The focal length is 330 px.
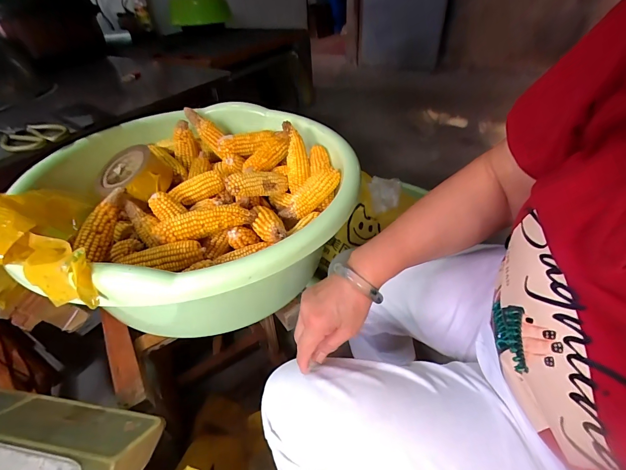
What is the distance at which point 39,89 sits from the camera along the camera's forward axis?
0.990 m

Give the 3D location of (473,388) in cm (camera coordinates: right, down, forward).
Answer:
(16.3, 15.5, 33.6)

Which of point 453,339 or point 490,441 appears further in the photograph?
point 453,339

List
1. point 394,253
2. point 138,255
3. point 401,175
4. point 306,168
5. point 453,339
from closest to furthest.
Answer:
point 394,253, point 453,339, point 138,255, point 306,168, point 401,175

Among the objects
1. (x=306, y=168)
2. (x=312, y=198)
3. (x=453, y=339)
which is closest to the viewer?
(x=453, y=339)

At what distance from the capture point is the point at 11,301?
512mm

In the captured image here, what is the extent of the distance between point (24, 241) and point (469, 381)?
0.554m

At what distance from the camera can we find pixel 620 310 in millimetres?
163

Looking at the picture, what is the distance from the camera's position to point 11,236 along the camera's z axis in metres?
0.407

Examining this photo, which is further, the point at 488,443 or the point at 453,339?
the point at 453,339

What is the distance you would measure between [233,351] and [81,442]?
0.560 metres

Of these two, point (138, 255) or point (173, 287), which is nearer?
point (173, 287)

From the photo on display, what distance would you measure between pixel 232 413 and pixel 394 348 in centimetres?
38.8

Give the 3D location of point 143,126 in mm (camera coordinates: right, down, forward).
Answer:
(-377, -240, 737)

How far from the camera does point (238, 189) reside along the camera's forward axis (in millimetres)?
594

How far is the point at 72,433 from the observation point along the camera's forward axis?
398 millimetres

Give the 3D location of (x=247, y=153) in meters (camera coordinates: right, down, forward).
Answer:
(-0.144, -0.181, 0.733)

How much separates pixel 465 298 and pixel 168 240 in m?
0.443

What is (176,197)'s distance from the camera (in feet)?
2.034

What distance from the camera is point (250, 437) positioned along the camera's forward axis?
657mm

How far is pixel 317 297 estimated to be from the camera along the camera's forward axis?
0.376 meters

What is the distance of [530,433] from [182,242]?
47.6 centimetres

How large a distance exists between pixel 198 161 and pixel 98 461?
0.530 meters
